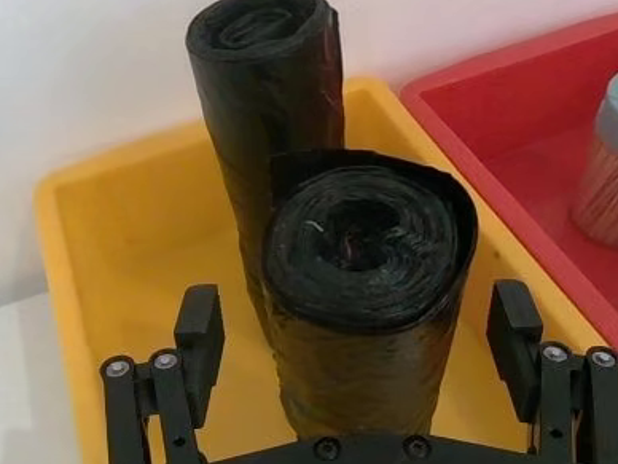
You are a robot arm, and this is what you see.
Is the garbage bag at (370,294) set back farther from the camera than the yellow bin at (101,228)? no
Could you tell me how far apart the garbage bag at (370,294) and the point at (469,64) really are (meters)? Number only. 0.257
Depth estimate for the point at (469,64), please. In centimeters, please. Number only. 34.6
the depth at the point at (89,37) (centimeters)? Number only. 27.1
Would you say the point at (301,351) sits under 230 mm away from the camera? yes
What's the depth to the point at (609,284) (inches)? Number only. 12.6
